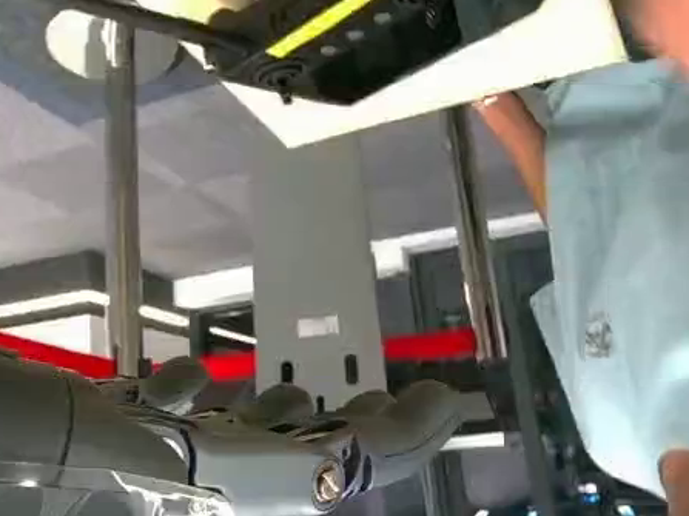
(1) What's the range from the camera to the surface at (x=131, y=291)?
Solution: 1440 millimeters
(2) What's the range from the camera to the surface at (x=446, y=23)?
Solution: 418 millimeters
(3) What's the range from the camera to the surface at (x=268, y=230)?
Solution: 1199 millimeters
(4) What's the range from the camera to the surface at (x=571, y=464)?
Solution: 3497 millimeters
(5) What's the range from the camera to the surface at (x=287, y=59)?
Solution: 391 millimeters
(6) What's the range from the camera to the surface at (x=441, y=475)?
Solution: 3458 millimeters
